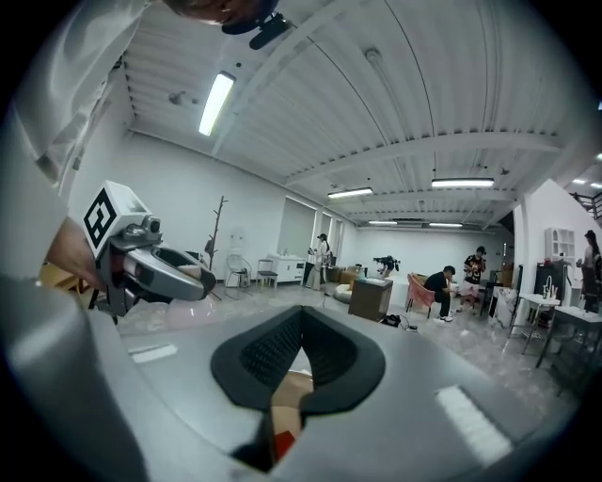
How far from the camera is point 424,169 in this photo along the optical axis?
2102 mm

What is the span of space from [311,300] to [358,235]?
13.218 feet

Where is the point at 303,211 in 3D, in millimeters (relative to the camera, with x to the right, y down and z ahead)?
(1, -858, 4588)

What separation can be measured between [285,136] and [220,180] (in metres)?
1.758

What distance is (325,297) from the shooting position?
324.5 centimetres

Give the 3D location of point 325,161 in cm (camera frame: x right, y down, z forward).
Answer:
(46.1, -155.4, 268.4)

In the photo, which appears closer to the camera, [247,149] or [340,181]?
[247,149]

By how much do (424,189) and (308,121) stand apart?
313.3cm

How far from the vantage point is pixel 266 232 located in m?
3.659

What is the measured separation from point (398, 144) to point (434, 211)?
3604 mm

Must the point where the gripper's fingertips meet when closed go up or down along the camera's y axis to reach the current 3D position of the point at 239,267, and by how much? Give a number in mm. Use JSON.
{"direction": "down", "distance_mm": 636}

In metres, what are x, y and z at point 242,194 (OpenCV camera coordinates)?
(-1.455, -1.030, 3.160)

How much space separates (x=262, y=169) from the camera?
327.5cm

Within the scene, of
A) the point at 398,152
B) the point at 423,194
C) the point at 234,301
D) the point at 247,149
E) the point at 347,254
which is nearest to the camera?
the point at 398,152

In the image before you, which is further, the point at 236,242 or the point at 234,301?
the point at 236,242

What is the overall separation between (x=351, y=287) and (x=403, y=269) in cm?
280.9

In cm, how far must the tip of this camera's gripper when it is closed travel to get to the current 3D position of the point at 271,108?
236.3

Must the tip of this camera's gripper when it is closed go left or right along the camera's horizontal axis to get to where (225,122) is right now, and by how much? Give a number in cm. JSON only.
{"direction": "left", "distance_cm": 121.7}

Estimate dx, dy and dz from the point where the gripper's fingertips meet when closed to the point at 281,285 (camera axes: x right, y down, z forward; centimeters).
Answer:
(-58.1, 125.8, 363.1)

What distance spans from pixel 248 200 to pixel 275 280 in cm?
205.2

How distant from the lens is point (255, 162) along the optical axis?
3072 millimetres

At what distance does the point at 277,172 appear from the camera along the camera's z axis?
349.8 cm

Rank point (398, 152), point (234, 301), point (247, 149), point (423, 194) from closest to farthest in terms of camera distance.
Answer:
1. point (398, 152)
2. point (234, 301)
3. point (247, 149)
4. point (423, 194)

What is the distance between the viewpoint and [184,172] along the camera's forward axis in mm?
2286

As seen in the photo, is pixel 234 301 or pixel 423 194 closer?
pixel 234 301

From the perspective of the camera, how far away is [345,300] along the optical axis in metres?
3.034

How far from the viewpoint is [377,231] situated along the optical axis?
5594 mm
